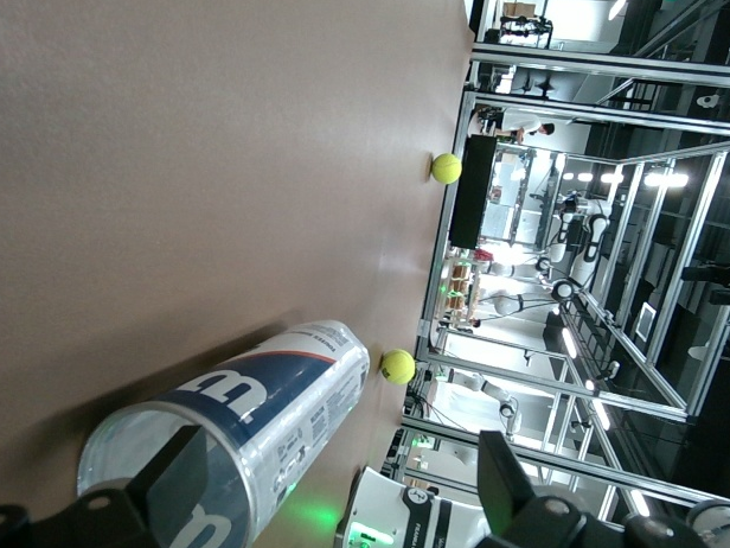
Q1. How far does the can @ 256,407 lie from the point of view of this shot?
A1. Somewhere near 0.199 m.

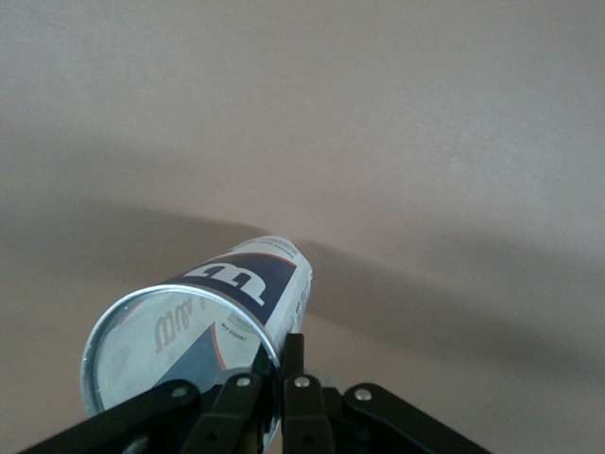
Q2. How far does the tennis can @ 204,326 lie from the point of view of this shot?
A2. Somewhere near 0.209 m.

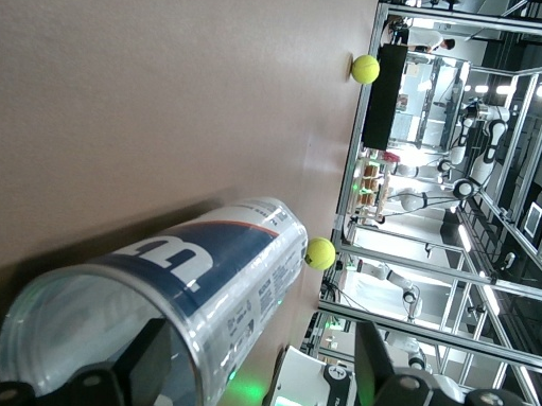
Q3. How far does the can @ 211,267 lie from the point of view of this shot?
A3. Somewhere near 0.168 m.

